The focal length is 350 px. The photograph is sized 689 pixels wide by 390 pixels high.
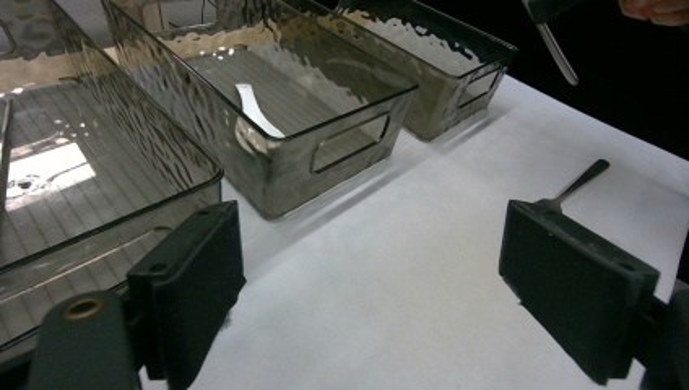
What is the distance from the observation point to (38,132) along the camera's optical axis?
0.277 meters

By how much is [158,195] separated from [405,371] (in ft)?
0.670

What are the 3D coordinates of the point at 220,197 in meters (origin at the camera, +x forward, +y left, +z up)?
(0.190, 0.067, -0.001)

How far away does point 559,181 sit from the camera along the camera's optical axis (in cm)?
37.1

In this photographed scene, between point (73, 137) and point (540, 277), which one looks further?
point (73, 137)

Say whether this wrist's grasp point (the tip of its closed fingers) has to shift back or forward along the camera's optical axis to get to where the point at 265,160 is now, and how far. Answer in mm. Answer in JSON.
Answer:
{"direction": "forward", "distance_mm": 108}

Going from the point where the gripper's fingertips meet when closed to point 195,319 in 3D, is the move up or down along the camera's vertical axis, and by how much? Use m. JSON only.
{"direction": "down", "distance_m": 0.018}

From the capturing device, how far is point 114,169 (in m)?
0.264

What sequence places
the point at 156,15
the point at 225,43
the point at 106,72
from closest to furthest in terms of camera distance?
the point at 106,72 → the point at 156,15 → the point at 225,43

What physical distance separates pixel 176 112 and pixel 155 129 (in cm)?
7.7

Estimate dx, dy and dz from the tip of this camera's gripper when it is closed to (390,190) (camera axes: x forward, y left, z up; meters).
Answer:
(0.197, -0.031, 0.011)

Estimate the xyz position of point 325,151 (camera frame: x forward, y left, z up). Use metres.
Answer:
(0.326, 0.017, 0.040)

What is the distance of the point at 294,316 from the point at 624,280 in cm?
18.2

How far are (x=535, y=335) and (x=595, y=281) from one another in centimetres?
20.3

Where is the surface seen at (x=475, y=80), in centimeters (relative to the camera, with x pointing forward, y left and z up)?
(35.8, -13.3, 11.7)

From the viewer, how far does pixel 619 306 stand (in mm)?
62

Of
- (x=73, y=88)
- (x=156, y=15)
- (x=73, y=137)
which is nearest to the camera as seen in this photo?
(x=73, y=137)

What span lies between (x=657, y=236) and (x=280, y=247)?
0.356m

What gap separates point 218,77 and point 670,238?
48.5 centimetres

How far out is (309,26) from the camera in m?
0.356

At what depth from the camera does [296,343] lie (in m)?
0.203

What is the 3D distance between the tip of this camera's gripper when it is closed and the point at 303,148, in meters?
0.125

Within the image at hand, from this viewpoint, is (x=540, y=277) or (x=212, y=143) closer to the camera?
(x=540, y=277)

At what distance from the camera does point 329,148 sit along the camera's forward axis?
33.1 centimetres

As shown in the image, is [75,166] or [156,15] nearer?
[75,166]

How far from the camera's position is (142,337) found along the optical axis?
6.4 centimetres

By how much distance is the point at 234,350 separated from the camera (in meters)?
0.194
